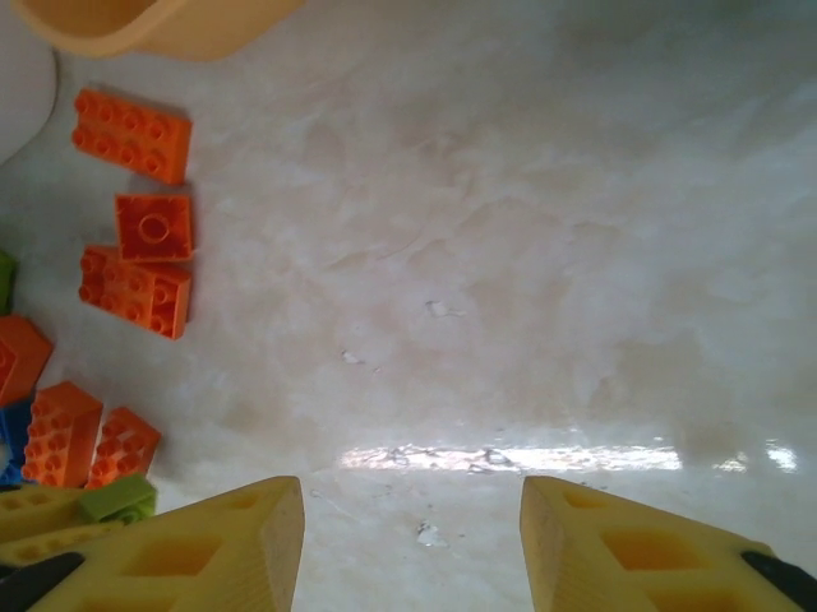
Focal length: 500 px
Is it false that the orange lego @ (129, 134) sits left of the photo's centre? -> no
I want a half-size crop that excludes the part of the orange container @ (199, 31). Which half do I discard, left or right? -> left
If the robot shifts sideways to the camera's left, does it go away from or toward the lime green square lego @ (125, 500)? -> toward
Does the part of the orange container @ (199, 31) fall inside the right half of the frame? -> no
